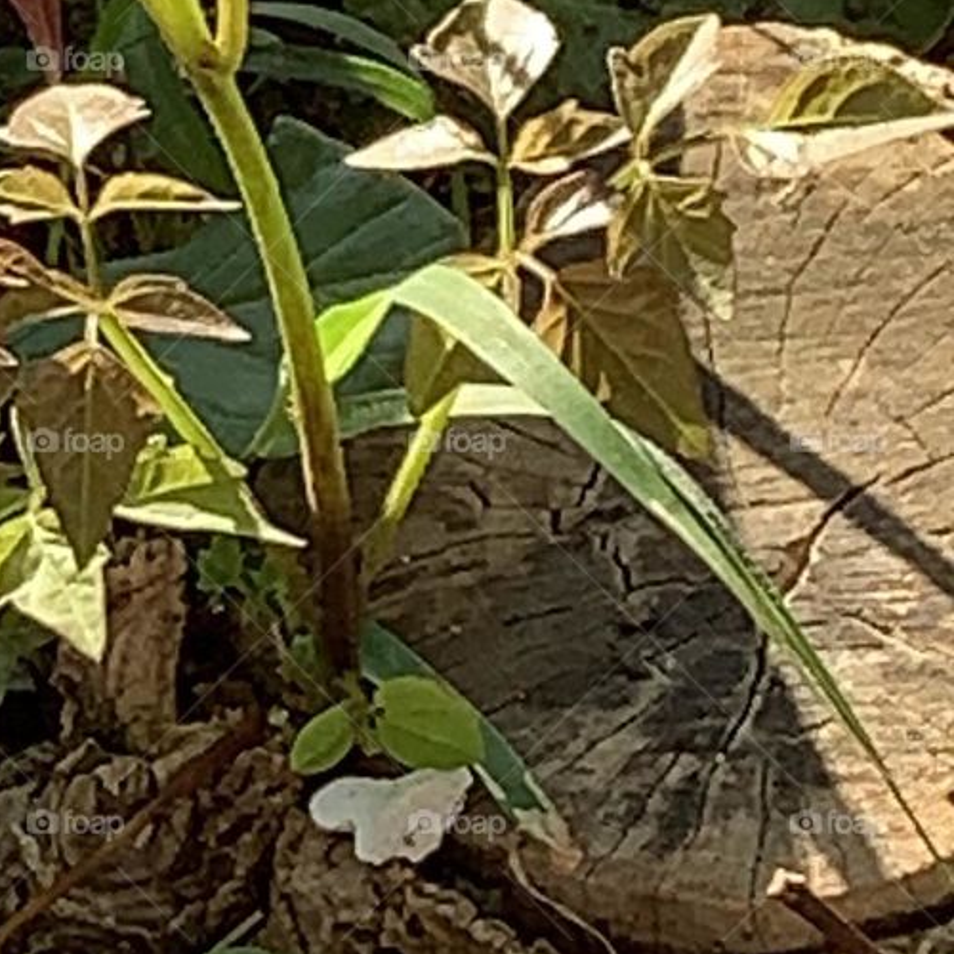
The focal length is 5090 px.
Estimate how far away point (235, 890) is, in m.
0.987
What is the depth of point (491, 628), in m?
0.959
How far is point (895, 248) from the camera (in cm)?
99.5
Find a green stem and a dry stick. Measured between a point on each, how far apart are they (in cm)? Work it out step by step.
Green stem: at (300, 367), depth ≈ 90.3 cm
Dry stick: at (62, 890), depth ≈ 95.5 cm
Offset across the image ≈ 10.7 cm
Depth offset = 95.5 − 90.3 = 5.2 cm
Straight-line distance = √(offset across the image² + depth offset²) = √(10.7² + 5.2²) = 11.9 cm
